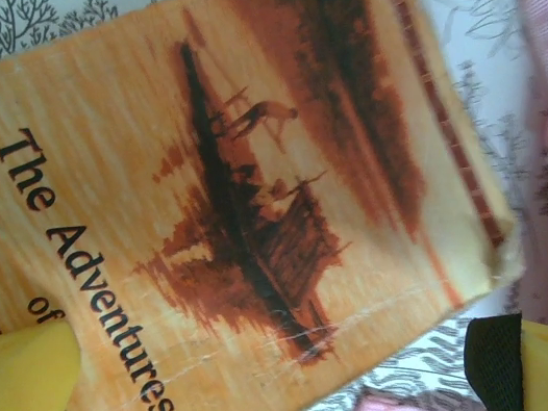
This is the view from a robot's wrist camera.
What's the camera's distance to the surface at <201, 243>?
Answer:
That's 3.8 in.
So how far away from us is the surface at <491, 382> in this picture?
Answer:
3.5 in, roughly.
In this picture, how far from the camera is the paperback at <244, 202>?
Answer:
That's 3.8 in.
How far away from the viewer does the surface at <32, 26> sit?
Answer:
It's 3.9 in away.
